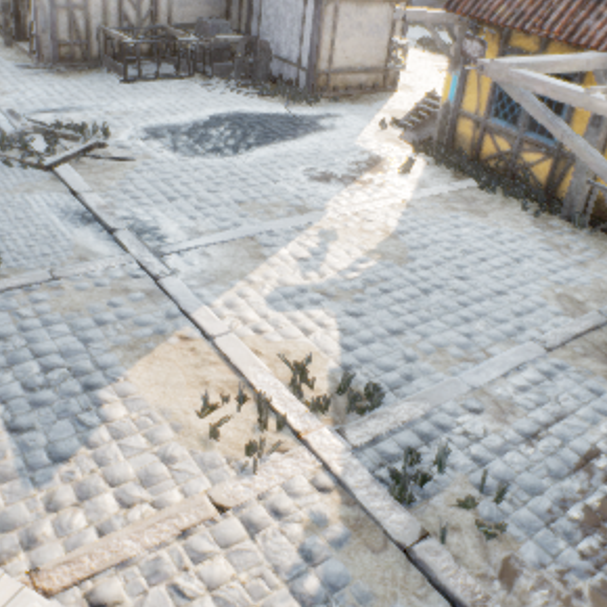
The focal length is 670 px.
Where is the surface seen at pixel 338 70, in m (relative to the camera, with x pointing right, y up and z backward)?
(0.90, 6.02, -16.58)

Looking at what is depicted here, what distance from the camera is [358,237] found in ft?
33.7

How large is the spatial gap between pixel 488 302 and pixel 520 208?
3.65 metres

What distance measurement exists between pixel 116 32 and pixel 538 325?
12449 mm

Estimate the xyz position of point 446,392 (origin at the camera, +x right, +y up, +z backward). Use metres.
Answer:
(1.56, -0.92, -7.35)

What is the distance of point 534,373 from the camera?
7804 mm

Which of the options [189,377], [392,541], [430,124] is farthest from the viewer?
[430,124]

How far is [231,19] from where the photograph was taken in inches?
733

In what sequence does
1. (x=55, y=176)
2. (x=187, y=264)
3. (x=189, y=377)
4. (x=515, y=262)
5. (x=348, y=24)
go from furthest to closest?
(x=348, y=24)
(x=55, y=176)
(x=515, y=262)
(x=187, y=264)
(x=189, y=377)

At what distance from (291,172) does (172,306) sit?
4.92 m

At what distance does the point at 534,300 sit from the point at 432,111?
7299 mm

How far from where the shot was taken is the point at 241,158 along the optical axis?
12574mm

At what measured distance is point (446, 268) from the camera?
31.8 feet

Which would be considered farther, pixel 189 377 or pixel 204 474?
pixel 189 377

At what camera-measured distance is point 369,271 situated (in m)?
9.42

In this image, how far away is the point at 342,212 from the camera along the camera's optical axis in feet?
35.9

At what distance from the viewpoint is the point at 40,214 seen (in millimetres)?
9882

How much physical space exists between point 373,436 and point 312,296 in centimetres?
253

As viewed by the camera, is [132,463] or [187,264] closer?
[132,463]

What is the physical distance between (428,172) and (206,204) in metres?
4.73

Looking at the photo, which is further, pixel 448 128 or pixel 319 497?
pixel 448 128

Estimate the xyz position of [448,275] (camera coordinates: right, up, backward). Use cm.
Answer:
(209, 44, -955)

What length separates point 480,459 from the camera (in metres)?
6.57
